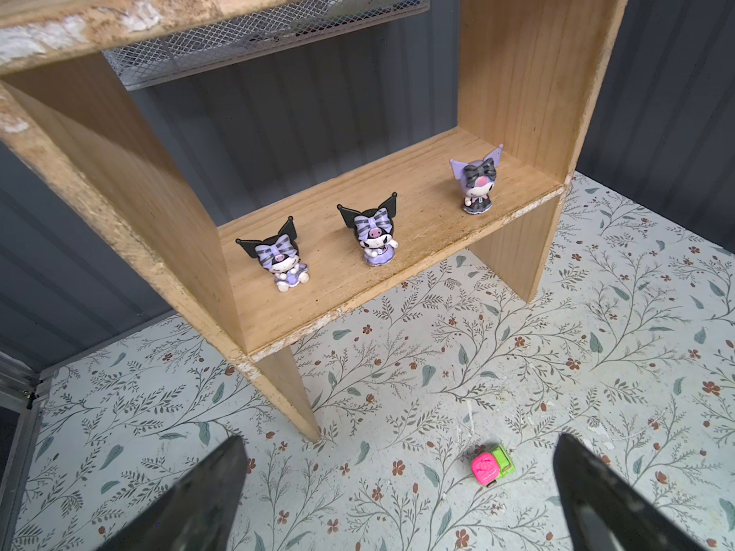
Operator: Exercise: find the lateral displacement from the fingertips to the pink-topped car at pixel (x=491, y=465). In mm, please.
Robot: 106mm right.
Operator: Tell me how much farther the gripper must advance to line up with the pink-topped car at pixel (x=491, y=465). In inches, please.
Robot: 6.3in.
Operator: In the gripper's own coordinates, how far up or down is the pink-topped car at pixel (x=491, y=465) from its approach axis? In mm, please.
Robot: 248mm down.
